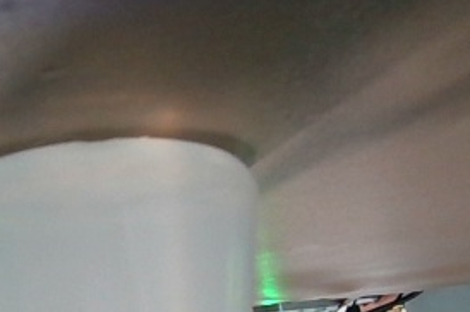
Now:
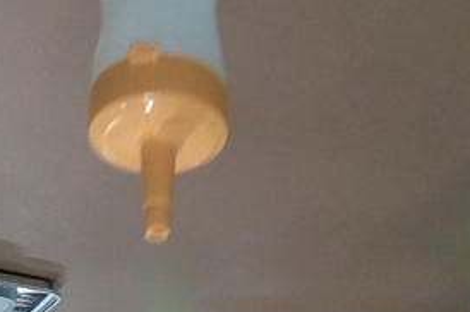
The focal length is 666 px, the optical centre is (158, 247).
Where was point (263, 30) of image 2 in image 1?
[351, 211]
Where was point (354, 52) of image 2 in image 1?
out of view
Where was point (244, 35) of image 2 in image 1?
[319, 219]
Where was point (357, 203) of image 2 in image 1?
out of view
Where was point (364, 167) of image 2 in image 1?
out of view
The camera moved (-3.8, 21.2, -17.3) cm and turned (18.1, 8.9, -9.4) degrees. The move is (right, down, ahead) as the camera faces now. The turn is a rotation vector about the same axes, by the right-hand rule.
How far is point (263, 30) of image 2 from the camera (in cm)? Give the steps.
Same point in image 1: (351, 211)
Lens distortion: small
With the camera's turn undone = (351, 211) rotated by (-18.1, -8.9, 9.4) degrees = (234, 447)
Shift in y = 447 - 30 = 417 px
Pixels from centre = 447 - 247 = 200 px
Depth = (focal length * move down - pixels from centre * move ahead) / shift = (666 * 21.2 - 200 * (-17.3)) / 417 = (14119.2 - (-3460)) / 417 = 17579.2 / 417 = 42.2 cm
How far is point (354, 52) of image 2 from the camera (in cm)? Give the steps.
Same point in image 1: out of view, so can't triangulate
Depth: about 43.7 cm
